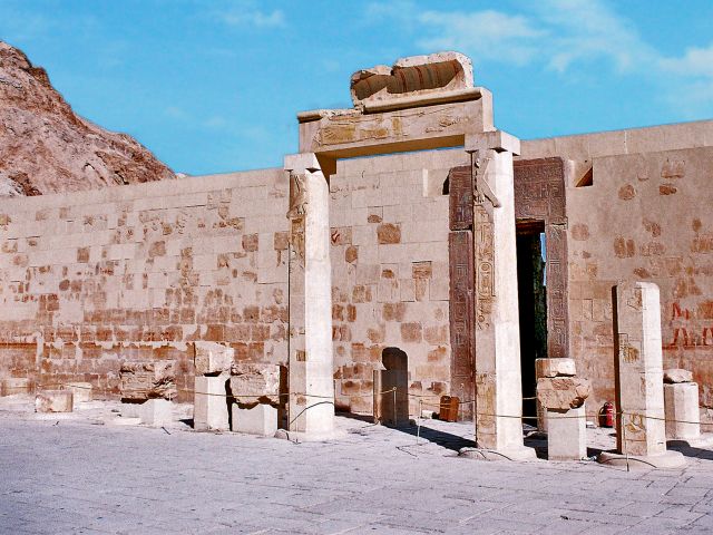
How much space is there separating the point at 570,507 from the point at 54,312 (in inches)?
497

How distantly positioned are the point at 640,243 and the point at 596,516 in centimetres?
648

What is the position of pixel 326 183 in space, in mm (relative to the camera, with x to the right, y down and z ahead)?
(-370, -1055, 10898)

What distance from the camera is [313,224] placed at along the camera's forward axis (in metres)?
10.6

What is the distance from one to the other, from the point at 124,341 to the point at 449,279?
250 inches

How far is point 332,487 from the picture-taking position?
7.07 m

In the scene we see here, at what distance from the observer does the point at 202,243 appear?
14828 mm

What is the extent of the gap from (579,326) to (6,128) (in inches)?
726

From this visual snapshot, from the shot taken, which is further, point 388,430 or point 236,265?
point 236,265

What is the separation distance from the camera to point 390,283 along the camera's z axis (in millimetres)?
13156

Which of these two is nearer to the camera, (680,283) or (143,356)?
(680,283)

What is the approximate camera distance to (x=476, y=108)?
377 inches

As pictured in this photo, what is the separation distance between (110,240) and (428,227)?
6.31 metres

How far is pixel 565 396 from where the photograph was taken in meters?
8.73

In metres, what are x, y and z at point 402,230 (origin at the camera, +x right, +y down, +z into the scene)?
(0.70, -0.56, 13.11)

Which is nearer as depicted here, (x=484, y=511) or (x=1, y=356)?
(x=484, y=511)

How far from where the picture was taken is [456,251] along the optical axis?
12.7 metres

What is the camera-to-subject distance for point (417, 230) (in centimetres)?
1299

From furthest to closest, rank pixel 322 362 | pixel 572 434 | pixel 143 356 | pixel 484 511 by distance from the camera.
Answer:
pixel 143 356 → pixel 322 362 → pixel 572 434 → pixel 484 511

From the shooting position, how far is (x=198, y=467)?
814 centimetres

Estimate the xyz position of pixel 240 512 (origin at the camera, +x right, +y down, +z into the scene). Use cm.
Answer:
(-82, 172, 612)

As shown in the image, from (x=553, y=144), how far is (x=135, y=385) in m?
6.77

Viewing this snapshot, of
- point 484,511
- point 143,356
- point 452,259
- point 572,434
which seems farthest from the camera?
point 143,356
